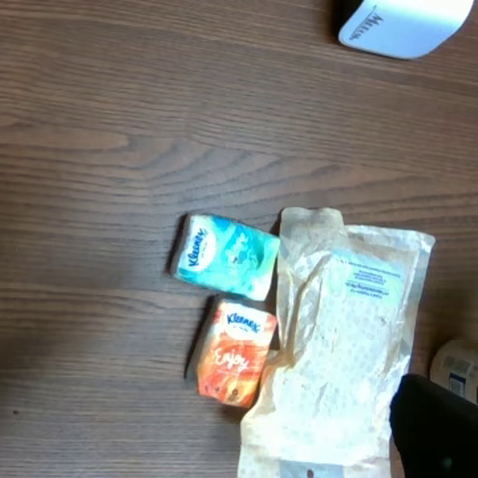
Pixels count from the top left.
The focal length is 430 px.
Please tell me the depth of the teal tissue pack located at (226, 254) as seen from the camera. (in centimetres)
Around 32.8 centimetres

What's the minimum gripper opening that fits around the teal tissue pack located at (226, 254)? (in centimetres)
Around 5.3 centimetres

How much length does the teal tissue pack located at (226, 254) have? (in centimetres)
Around 7.6 centimetres

